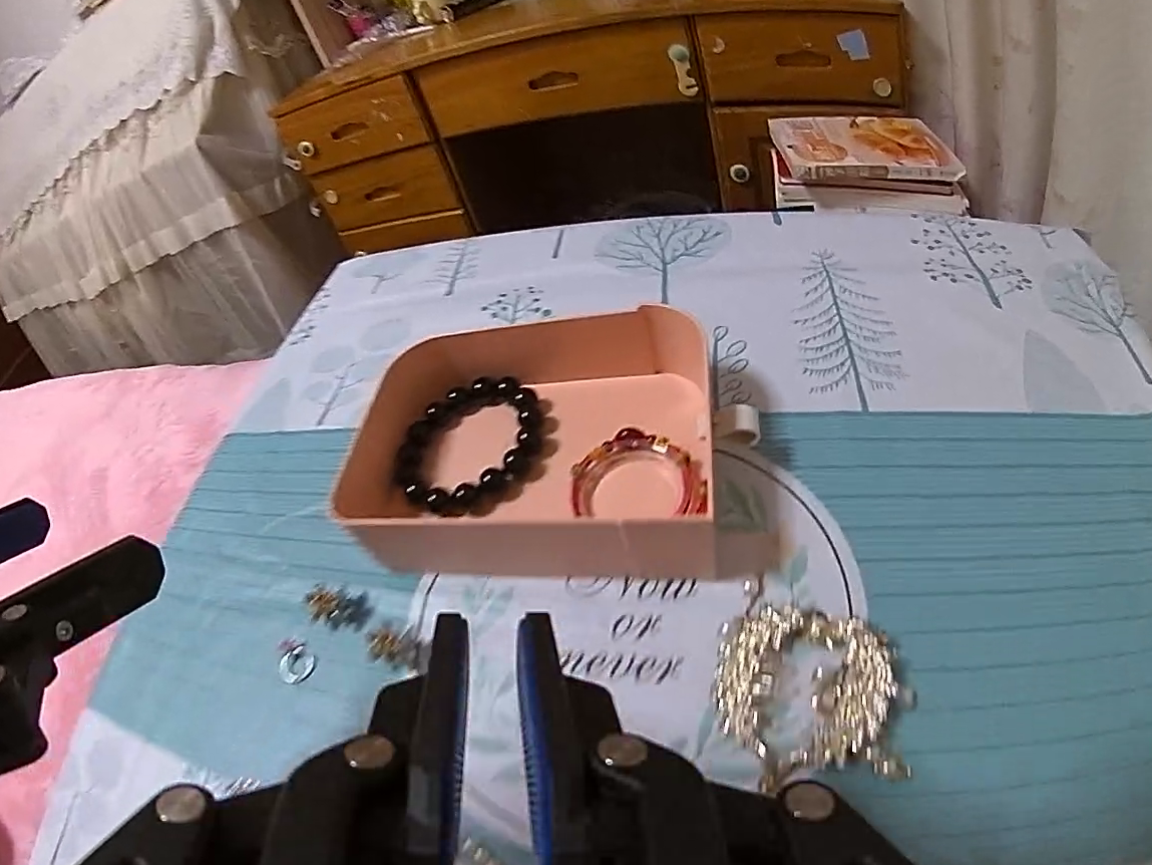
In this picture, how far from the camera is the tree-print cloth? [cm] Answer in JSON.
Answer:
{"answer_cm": 29.6}
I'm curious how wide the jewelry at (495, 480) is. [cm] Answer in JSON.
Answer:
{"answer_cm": 9.1}
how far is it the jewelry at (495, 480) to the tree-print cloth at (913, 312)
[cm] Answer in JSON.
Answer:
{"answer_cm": 27.2}
